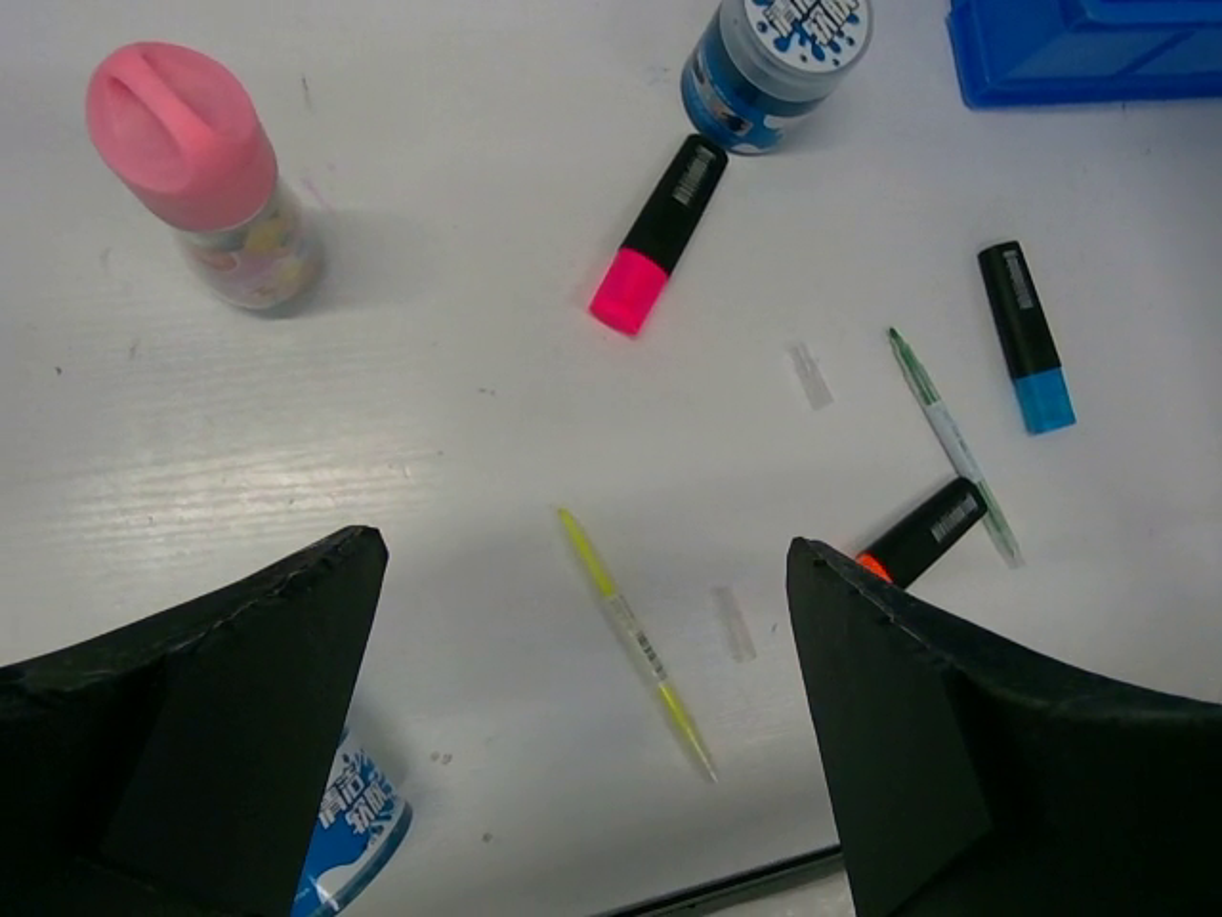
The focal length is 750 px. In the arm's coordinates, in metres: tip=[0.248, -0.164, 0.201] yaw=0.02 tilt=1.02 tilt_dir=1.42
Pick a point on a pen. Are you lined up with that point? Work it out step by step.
Pen: at (621, 616)
Going straight down, the gripper lands at: (479, 550)
Gap right in the image ≈ 0.065 m
Gap up in the image ≈ -0.029 m
Image right, in the arm's axes = (cos(yaw), sin(yaw)) = (cos(0.02), sin(0.02)) = (1.000, 0.020)
Image up, in the arm's axes = (-sin(yaw), cos(yaw)) = (-0.020, 1.000)
Move = gap right * image right + gap up * image up = 0.065 * (1.000, 0.020) + (-0.029) * (-0.020, 1.000) = (0.066, -0.028) m
New position = tip + move = (0.248, -0.164) + (0.066, -0.028) = (0.314, -0.192) m
Length of the move = sqrt(0.066^2 + (-0.028)^2) = 0.072 m
Lined up (within 0.02 m)? 0.072 >= 0.02, so no
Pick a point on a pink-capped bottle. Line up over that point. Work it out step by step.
Pink-capped bottle: at (176, 128)
Going straight down, the gripper lands at: (479, 550)
Gap right in the image ≈ -0.096 m
Gap up in the image ≈ 0.107 m
Image right, in the arm's axes = (cos(yaw), sin(yaw)) = (cos(0.02), sin(0.02)) = (1.000, 0.020)
Image up, in the arm's axes = (-sin(yaw), cos(yaw)) = (-0.020, 1.000)
Move = gap right * image right + gap up * image up = -0.096 * (1.000, 0.020) + 0.107 * (-0.020, 1.000) = (-0.098, 0.105) m
New position = tip + move = (0.248, -0.164) + (-0.098, 0.105) = (0.150, -0.059) m
Length of the move = sqrt((-0.098)^2 + 0.105^2) = 0.144 m
Lined up already (within 0.02 m)? 0.144 >= 0.02, so no
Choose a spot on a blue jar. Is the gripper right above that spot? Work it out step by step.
Blue jar: at (770, 58)
Going straight down, the gripper lands at: (479, 550)
Gap right in the image ≈ 0.104 m
Gap up in the image ≈ 0.203 m
Image right, in the arm's axes = (cos(yaw), sin(yaw)) = (cos(0.02), sin(0.02)) = (1.000, 0.020)
Image up, in the arm's axes = (-sin(yaw), cos(yaw)) = (-0.020, 1.000)
Move = gap right * image right + gap up * image up = 0.104 * (1.000, 0.020) + 0.203 * (-0.020, 1.000) = (0.100, 0.205) m
New position = tip + move = (0.248, -0.164) + (0.100, 0.205) = (0.348, 0.041) m
Length of the move = sqrt(0.100^2 + 0.205^2) = 0.228 m
Lined up (within 0.02 m)? 0.228 >= 0.02, so no
